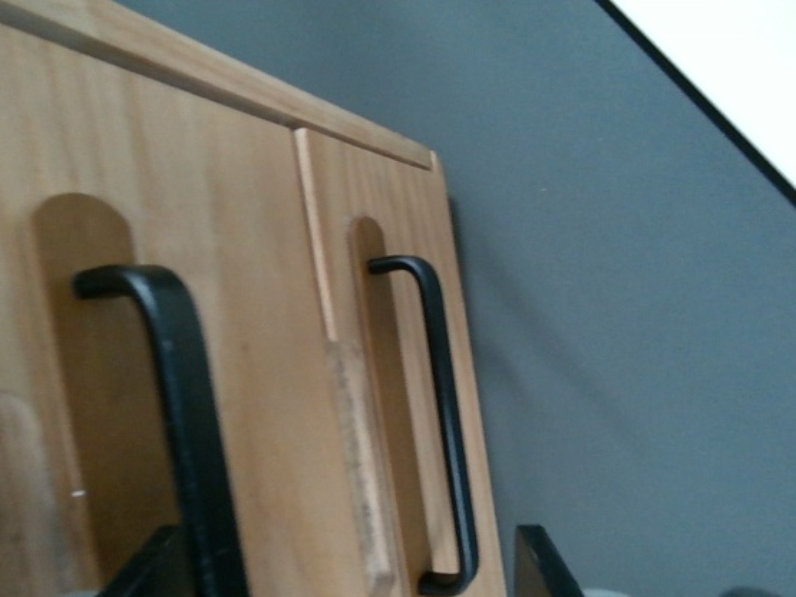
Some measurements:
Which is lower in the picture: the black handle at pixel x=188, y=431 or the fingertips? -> the fingertips
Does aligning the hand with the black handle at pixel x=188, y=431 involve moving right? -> no
